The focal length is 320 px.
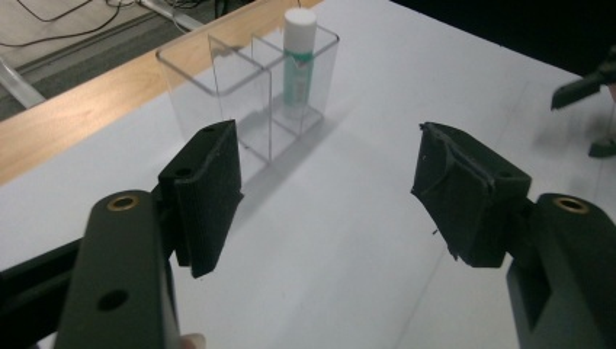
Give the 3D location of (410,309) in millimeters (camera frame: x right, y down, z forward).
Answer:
(70, 91, 214)

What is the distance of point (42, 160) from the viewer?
28.2 centimetres

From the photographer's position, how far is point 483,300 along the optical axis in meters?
0.22

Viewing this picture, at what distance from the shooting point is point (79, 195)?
243mm

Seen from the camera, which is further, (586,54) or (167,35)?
(167,35)

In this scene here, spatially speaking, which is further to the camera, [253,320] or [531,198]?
[531,198]

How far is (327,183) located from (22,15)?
6.383 ft

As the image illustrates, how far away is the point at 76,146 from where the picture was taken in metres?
0.27

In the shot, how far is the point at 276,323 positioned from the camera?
20.1 cm

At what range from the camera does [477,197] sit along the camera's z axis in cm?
8.3

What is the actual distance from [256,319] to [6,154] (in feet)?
0.90

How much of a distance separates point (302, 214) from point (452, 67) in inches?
11.48

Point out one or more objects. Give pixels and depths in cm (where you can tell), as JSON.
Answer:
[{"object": "clear plastic compartment organizer", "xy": [247, 87]}, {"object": "green label", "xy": [298, 61], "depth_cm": 22.8}]

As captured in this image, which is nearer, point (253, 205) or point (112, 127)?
point (253, 205)

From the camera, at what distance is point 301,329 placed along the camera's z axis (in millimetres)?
200

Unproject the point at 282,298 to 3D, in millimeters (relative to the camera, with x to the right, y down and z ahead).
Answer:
(-17, 83, 211)

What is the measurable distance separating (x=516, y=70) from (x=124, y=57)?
147.5cm

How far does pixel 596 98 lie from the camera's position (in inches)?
15.16
